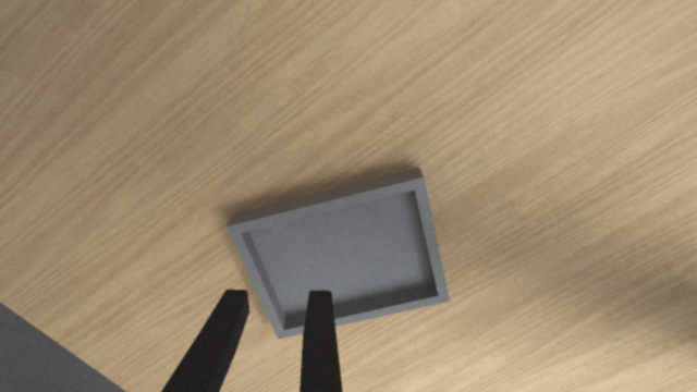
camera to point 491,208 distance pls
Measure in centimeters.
About 30.1 centimeters from the camera.
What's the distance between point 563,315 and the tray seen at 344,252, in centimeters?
The distance is about 18.7 centimeters.
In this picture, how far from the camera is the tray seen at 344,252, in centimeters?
It's 31.1 centimeters away.
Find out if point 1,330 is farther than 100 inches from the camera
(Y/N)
N
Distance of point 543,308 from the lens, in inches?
Around 13.4 inches.
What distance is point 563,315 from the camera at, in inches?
About 13.6 inches.
